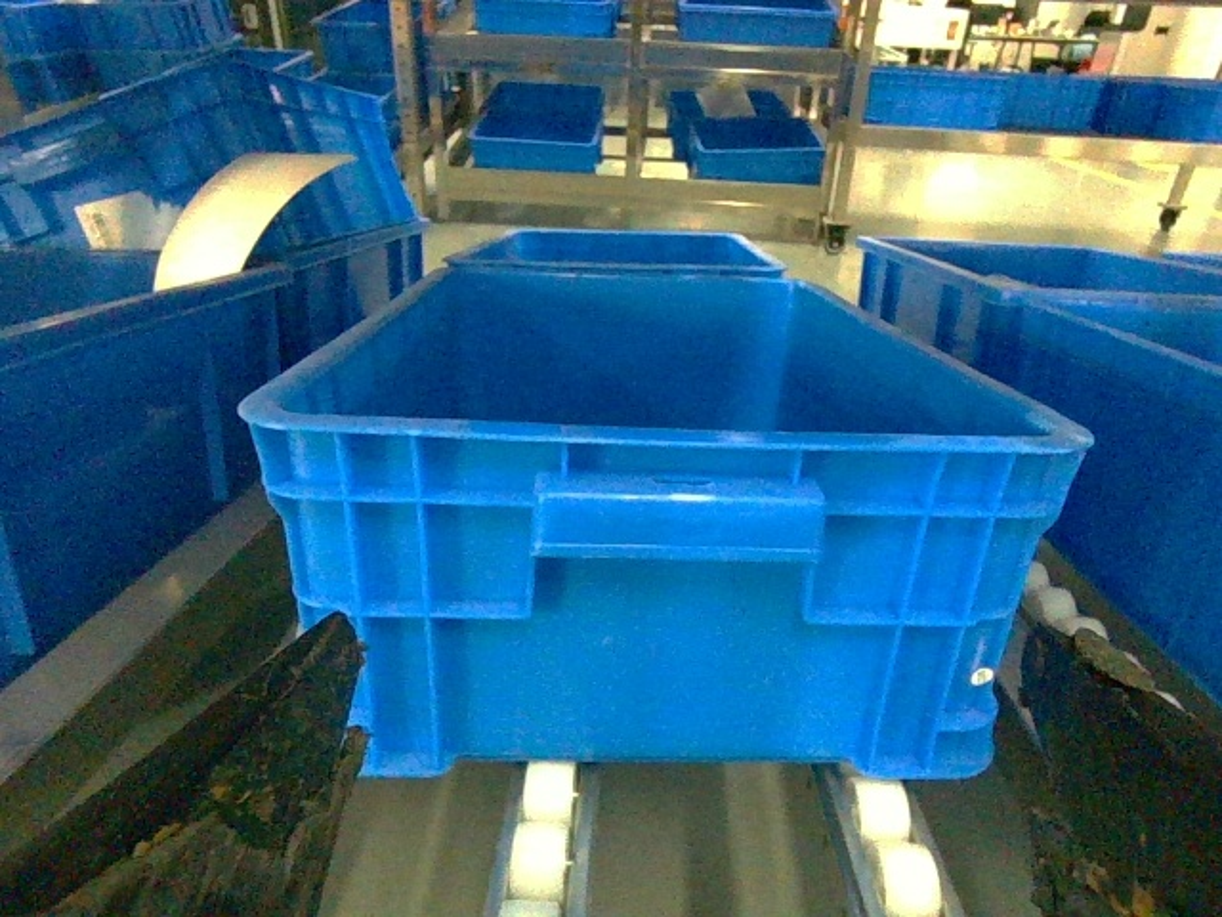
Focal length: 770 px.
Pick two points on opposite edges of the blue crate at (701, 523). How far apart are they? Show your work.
Real size ~ 28.9 cm
Opposite edges: (285, 522), (1044, 525)
Apparent size = sqrt((1044 - 285)**2 + (525 - 522)**2) = 759 px
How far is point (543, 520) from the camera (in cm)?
26.7
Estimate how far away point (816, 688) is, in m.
0.323
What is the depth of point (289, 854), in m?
0.079
